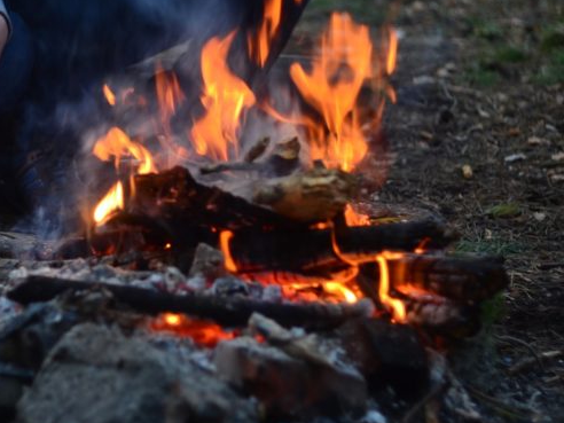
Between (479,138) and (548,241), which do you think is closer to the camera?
(548,241)

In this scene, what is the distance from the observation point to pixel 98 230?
2801 mm

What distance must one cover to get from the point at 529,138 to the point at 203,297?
3.05 metres

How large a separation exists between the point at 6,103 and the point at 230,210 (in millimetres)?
1146

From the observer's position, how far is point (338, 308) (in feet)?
8.20

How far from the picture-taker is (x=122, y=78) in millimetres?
3906

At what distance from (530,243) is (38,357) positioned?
217cm

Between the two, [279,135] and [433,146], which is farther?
[433,146]

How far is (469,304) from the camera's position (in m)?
2.59

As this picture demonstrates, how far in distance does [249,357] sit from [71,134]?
1.69 meters

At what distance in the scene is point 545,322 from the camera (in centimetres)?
322

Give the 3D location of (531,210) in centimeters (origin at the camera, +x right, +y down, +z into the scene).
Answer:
(100, 0, 418)

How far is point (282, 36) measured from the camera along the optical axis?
4.19 m

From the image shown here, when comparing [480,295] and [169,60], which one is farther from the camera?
[169,60]

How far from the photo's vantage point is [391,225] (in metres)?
2.72

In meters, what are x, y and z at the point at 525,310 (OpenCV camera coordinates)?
(0.76, 0.31, 3.27)

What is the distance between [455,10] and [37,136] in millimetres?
4282

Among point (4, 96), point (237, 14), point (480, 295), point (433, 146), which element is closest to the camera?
point (480, 295)

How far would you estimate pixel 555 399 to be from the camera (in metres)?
2.72

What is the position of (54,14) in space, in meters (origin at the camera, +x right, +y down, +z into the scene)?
(-0.80, -0.69, 3.52)

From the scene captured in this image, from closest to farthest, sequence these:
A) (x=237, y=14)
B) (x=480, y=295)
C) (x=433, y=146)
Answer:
(x=480, y=295) → (x=237, y=14) → (x=433, y=146)

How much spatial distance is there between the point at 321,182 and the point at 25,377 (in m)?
0.85

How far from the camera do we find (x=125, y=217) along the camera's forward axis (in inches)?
108
